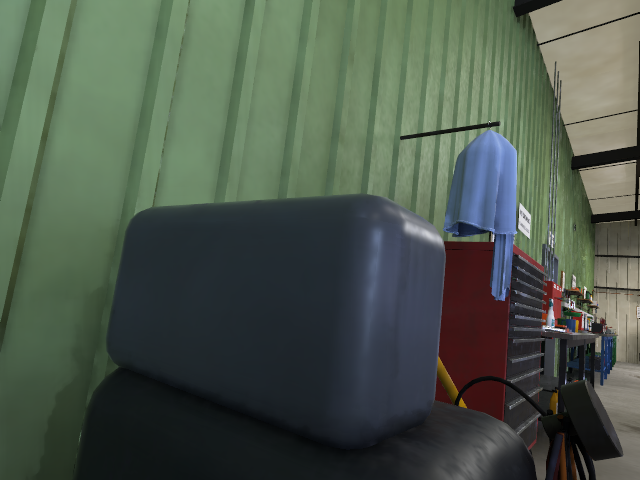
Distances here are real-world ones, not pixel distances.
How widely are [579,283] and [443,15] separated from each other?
10341mm

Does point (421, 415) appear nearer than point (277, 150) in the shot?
Yes

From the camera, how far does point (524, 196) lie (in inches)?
210.51

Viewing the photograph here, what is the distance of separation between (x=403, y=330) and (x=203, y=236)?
400 mm

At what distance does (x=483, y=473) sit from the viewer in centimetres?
57.5

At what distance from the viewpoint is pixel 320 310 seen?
1.894 feet

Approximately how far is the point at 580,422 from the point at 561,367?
9.315 ft

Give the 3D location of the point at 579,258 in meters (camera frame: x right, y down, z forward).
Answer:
(6.784, 0.484, 10.842)

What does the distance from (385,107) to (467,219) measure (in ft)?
2.63

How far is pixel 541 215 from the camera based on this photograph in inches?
247.82

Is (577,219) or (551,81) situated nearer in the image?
(551,81)

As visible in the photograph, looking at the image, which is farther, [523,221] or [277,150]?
[523,221]

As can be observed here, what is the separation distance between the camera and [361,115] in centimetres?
213.7

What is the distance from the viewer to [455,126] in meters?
3.20

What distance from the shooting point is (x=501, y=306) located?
2.22 meters

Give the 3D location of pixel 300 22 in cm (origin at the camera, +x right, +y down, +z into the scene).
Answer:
(-8.2, -91.3, 174.0)

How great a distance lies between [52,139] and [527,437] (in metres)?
2.96

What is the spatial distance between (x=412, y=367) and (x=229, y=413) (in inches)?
12.00

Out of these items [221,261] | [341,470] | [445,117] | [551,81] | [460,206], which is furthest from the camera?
[551,81]

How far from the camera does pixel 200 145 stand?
134.6 cm

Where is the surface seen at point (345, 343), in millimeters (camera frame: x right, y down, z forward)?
(34, 137, 550)

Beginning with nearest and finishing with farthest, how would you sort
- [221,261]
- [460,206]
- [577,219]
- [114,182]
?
[221,261]
[114,182]
[460,206]
[577,219]

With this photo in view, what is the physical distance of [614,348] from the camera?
12.51m
